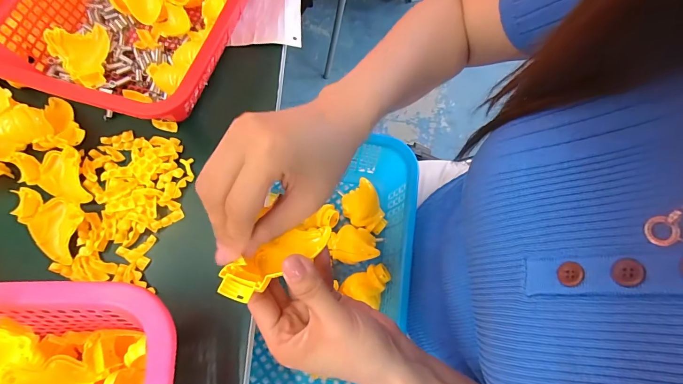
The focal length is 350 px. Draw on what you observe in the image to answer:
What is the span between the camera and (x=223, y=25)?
0.368 m

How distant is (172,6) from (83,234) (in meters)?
0.268

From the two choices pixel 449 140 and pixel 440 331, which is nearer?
pixel 440 331

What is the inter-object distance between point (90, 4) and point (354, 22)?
3.776ft

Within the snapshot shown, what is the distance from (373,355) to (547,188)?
0.146m

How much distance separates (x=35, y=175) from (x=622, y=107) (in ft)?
1.560

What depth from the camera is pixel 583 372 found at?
0.172 metres

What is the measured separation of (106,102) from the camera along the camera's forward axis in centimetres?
30.7

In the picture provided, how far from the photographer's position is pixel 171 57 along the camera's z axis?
0.396m

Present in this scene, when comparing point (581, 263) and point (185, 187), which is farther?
point (185, 187)

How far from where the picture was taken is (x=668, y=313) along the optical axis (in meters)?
0.147

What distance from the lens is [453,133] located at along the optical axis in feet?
4.246

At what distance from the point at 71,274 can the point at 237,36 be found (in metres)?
0.307

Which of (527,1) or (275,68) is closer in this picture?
(527,1)

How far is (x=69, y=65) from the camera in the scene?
0.372 meters

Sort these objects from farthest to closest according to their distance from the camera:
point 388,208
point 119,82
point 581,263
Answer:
point 388,208
point 119,82
point 581,263

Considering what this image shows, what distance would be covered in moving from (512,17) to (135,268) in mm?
393

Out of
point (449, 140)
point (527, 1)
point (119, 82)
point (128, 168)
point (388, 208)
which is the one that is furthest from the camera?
point (449, 140)

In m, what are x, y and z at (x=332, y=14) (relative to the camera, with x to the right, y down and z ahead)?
(-0.036, -0.734, 1.443)

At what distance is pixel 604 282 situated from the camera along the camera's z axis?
0.548ft

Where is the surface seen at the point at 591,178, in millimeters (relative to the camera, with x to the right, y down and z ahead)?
(129, -7, 180)

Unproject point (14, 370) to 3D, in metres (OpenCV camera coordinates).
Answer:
(-0.206, 0.113, 0.220)

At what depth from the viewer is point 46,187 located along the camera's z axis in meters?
0.341
